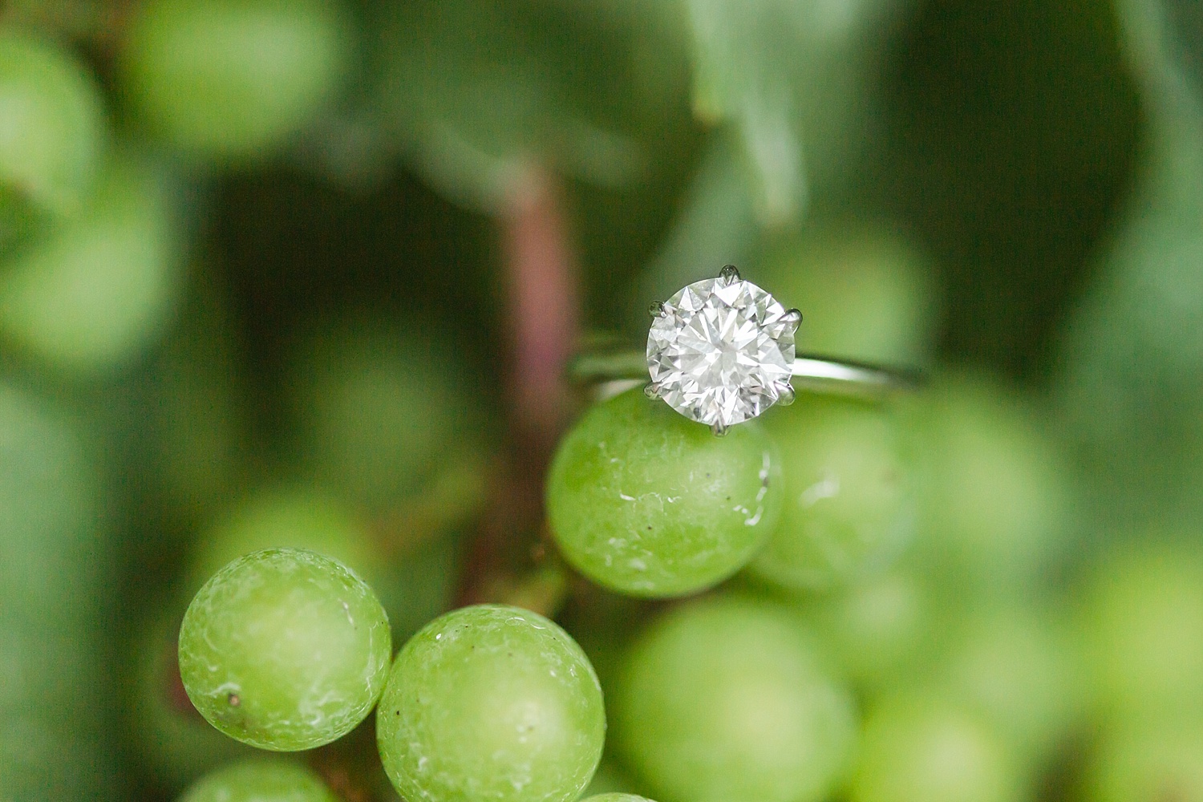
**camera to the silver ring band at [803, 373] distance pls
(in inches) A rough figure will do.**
4in

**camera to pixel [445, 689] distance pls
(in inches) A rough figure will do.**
3in

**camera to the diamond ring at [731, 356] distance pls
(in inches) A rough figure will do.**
3in

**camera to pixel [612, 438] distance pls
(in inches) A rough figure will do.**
3in

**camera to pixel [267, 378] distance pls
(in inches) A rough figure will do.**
5in

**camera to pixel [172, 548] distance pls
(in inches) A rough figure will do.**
4in

